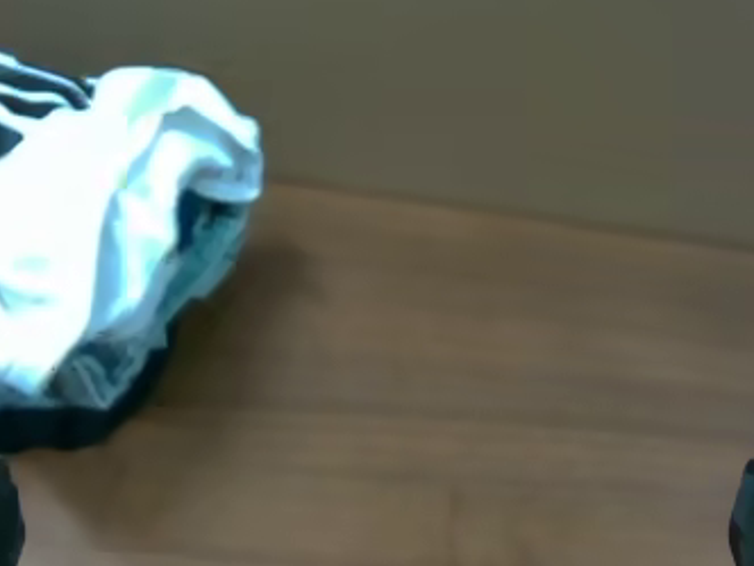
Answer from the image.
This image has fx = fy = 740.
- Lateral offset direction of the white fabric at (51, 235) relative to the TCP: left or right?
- left
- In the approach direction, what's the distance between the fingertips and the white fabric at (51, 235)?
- 8 inches
